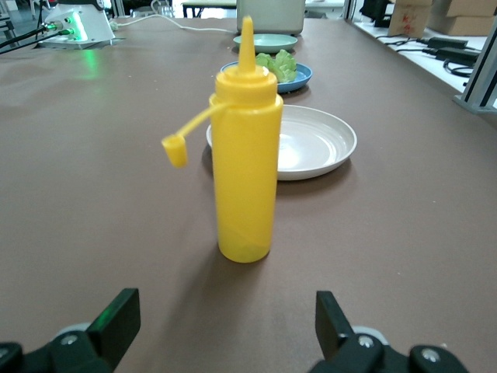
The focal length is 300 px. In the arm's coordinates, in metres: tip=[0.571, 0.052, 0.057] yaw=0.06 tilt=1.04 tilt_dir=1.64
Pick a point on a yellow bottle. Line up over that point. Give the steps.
Yellow bottle: at (246, 163)
Going straight down, the gripper lands at: (235, 346)
Error right in the image: about 0.009 m
Error up in the image: about 0.071 m
Image right, in the arm's axes = (cos(yaw), sin(yaw)) = (cos(0.06), sin(0.06)) = (0.998, 0.060)
Image up, in the arm's axes = (-sin(yaw), cos(yaw)) = (-0.060, 0.998)
Move = error right * image right + error up * image up = 0.009 * (0.998, 0.060) + 0.071 * (-0.060, 0.998) = (0.005, 0.071) m
New position = tip + move = (0.571, 0.052) + (0.005, 0.071) = (0.576, 0.123) m
Length of the move = sqrt(0.005^2 + 0.071^2) = 0.071 m
Lined up before the move (within 0.02 m)? 0.071 >= 0.02, so no
